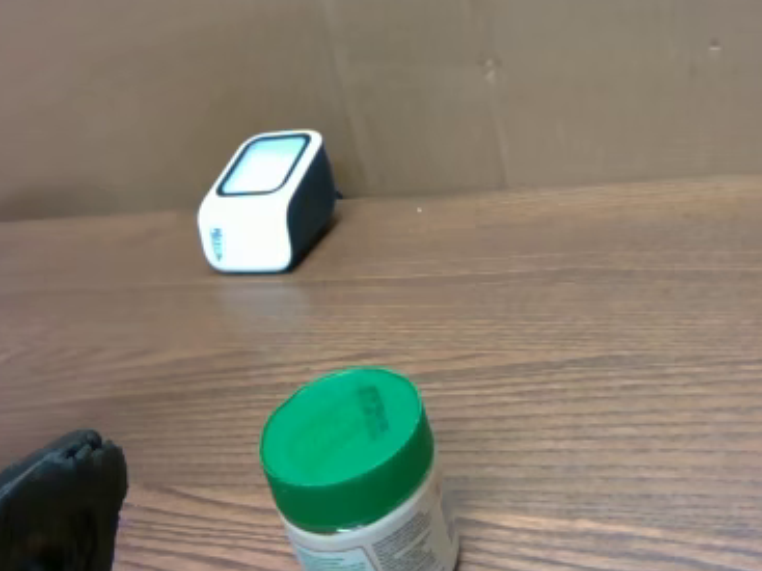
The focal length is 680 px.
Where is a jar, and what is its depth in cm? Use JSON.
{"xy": [347, 459], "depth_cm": 24.6}
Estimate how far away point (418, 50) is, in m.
0.624
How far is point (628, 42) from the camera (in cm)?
57.3
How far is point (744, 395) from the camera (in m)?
0.356
